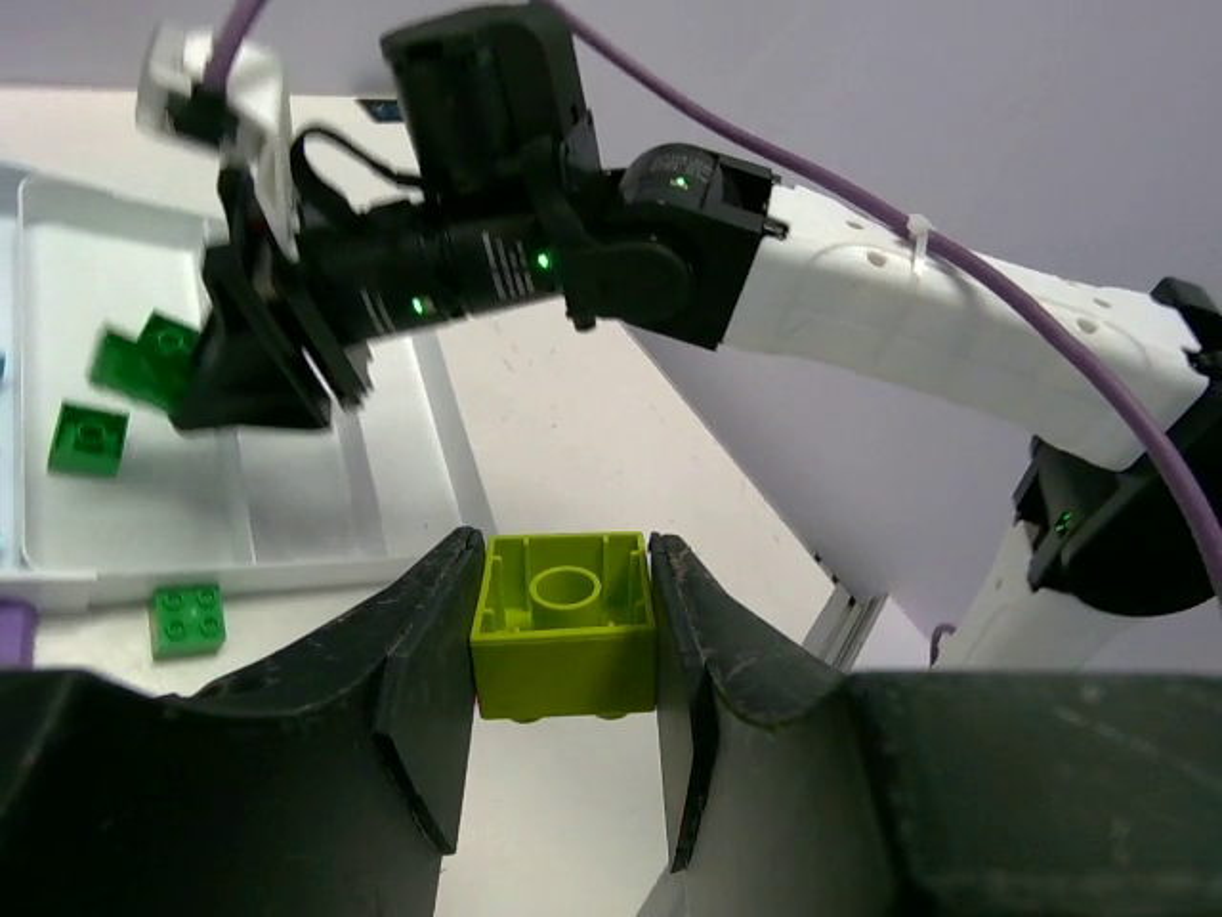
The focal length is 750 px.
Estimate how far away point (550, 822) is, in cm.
46.5
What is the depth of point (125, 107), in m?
0.567
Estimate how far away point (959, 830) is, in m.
0.030
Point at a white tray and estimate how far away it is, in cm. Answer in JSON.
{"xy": [252, 511], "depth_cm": 45.4}
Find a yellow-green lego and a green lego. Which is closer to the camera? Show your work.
Yellow-green lego: pixel (562, 631), depth ≈ 12.9 cm
Green lego: pixel (90, 438), depth ≈ 40.6 cm
Depths: 12.9 < 40.6
Closer to the camera: yellow-green lego
